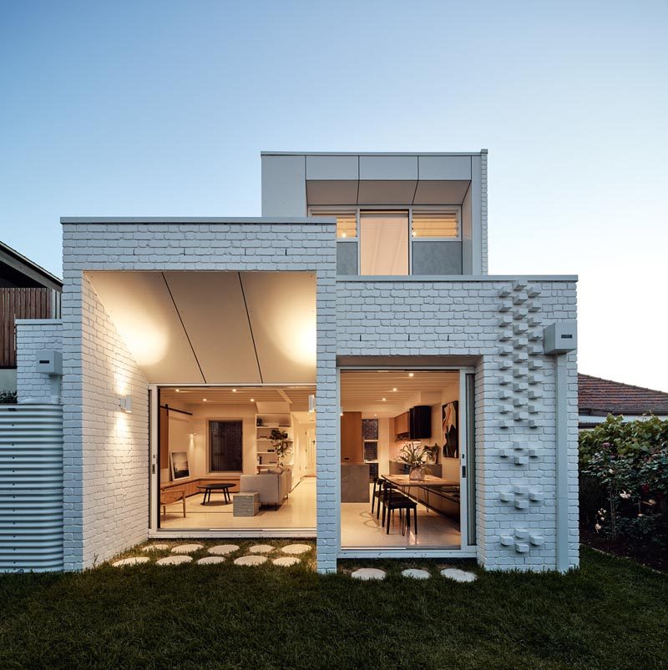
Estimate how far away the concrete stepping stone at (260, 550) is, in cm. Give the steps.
Endpoints: (248, 549), (274, 549)
Physical size ~ 34.7 cm
Size in the image = 274 - 248 = 26 px
Focal length ~ 510 px
Distance from the camera = focal length * physical size / size in the image = 510 * 34.7 / 26 = 680.7 cm
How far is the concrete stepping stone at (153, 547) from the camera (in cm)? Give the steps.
Endpoints: (141, 548), (169, 546)
Physical size ~ 37.1 cm
Size in the image = sqrt((169 - 141)**2 + (548 - 546)**2) = 28 px
Distance from the camera = focal length * physical size / size in the image = 510 * 37.1 / 28 = 675.8 cm
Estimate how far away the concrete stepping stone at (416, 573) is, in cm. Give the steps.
Endpoints: (401, 572), (430, 575)
Physical size ~ 32.9 cm
Size in the image = sqrt((430 - 401)**2 + (575 - 572)**2) = 29 px
Distance from the camera = focal length * physical size / size in the image = 510 * 32.9 / 29 = 578.6 cm
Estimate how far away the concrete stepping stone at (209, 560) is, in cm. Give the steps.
Endpoints: (196, 561), (225, 559)
Physical size ~ 35.6 cm
Size in the image = sqrt((225 - 196)**2 + (561 - 559)**2) = 29 px
Distance from the camera = focal length * physical size / size in the image = 510 * 35.6 / 29 = 626.1 cm
